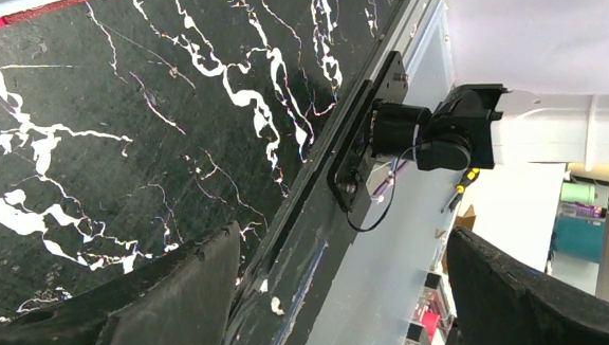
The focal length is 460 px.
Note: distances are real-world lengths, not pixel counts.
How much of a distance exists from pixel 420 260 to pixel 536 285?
767mm

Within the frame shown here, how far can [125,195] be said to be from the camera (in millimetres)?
267

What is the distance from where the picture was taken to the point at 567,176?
249.1cm

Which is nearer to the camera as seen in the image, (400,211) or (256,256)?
(256,256)

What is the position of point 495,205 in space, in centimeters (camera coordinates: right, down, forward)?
(108.7, 19.0, 250.9)

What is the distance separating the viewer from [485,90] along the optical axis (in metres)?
0.448

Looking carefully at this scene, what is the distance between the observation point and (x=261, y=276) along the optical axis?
0.401 meters

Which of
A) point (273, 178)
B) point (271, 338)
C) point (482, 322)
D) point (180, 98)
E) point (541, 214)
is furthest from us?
point (541, 214)

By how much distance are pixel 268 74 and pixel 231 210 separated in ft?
0.351

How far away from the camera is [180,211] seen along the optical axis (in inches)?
12.00

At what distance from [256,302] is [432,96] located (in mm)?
463

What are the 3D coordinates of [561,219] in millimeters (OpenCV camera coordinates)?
(1435, 262, 2413)

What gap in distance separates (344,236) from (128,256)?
0.946 ft

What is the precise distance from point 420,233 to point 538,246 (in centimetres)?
188.1

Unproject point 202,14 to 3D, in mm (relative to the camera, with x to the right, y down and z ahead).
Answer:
(-63, -98, 291)

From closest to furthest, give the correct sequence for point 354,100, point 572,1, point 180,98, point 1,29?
1. point 1,29
2. point 180,98
3. point 354,100
4. point 572,1

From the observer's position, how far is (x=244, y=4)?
322 millimetres

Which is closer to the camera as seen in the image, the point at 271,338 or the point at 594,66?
the point at 271,338

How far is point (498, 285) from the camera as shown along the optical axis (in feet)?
0.307

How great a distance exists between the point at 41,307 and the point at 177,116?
4.91 inches

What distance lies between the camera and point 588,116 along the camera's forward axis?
0.378 metres

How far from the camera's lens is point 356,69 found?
18.97 inches

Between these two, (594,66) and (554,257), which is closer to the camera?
(594,66)
